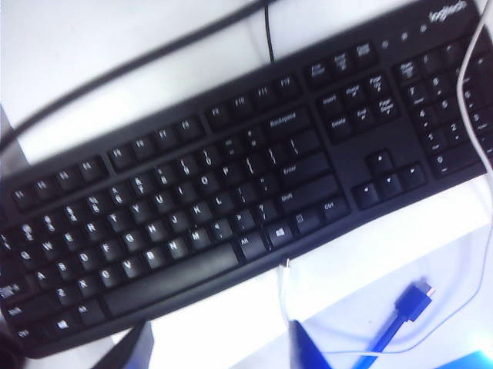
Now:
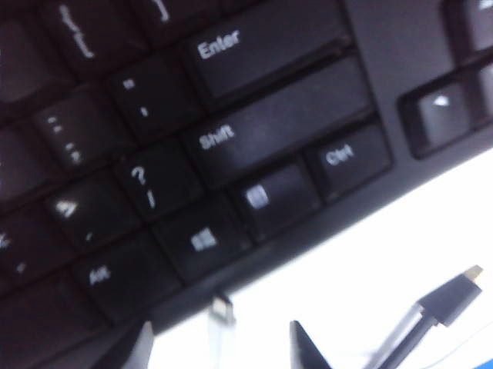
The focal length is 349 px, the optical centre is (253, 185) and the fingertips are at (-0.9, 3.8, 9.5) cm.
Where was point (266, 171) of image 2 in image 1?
[303, 209]
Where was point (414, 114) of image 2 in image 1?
[357, 193]
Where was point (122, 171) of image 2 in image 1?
[257, 206]
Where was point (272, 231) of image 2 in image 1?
[304, 233]
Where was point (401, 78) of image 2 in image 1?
[351, 181]
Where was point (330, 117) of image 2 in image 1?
[325, 192]
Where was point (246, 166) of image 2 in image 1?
[296, 207]
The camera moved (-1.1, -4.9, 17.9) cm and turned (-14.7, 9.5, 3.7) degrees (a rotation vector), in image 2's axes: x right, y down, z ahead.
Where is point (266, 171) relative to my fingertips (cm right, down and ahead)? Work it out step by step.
Same point in image 1: (303, 209)
Lens distortion: small
Corrected for the turn = (303, 209) rotated by (14.7, -9.5, -3.7) degrees = (243, 117)
Shift in y = 117 − 171 = -54 px
Pixels from centre = 117 − 185 = -68 px
Depth = (focal length × move down − pixels from centre × move ahead) ÷ shift = (349 × (-4.9) − (-68) × 17.9) ÷ (-54) = (-1710.1 − (-1217.2)) ÷ (-54) = -492.9 ÷ (-54) = 9.1 cm
Right of the camera = (x − centre x) × depth ÷ focal length = (266 − 253) × 9.1 ÷ 349 = 0.3 cm
Down from the camera = (y − centre y) × depth ÷ focal length = (171 − 185) × 9.1 ÷ 349 = -0.4 cm
From the fingertips = (right, down, depth) − fingertips = (0.3, -0.4, 9.1) − (-0.9, 3.8, 9.5) = (1.2, -4.2, -0.4) cm
If I closed now, would that point be between the fingertips? no
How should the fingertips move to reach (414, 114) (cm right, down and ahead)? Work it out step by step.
Same point in image 1: (357, 193)
Lens distortion: small
Corrected for the turn = (357, 193) rotated by (14.7, -9.5, -3.7) degrees = (296, 98)
Shift in x = 296 − 414 = -118 px
Pixels from centre = 296 − 253 = 43 px
Depth = (focal length × move right − pixels from centre × move ahead) ÷ shift = (349 × (-1.1) − 43 × 17.9) ÷ (-118) = (-383.9 − 769.7) ÷ (-118) = -1153.6 ÷ (-118) = 9.8 cm
Right of the camera = (x − centre x) × depth ÷ focal length = (414 − 253) × 9.8 ÷ 349 = 4.5 cm
Down from the camera = (y − centre y) × depth ÷ focal length = (114 − 185) × 9.8 ÷ 349 = -2.0 cm
From the fingertips = (right, down, depth) − fingertips = (4.5, -2.0, 9.8) − (-0.9, 3.8, 9.5) = (5.4, -5.8, 0.3) cm
If I closed now, would that point be between the fingertips? no
